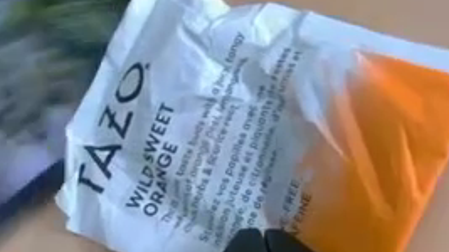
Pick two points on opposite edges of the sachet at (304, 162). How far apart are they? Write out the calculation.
Real size: about 7.9 cm
Edge pixels: (99, 69), (421, 215)
Apparent size = sqrt((421 - 99)^2 + (215 - 69)^2) = 354 px
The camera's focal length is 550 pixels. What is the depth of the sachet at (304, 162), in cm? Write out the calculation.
Depth = focal length * real size / apparent size = 550 * 7.9 / 354 = 12.3 cm
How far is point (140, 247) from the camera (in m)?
0.12
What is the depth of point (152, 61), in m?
0.13
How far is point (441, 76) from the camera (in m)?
0.10
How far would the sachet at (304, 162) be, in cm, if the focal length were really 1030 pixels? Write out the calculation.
Depth = focal length * real size / apparent size = 1030 * 7.9 / 354 = 23.0 cm
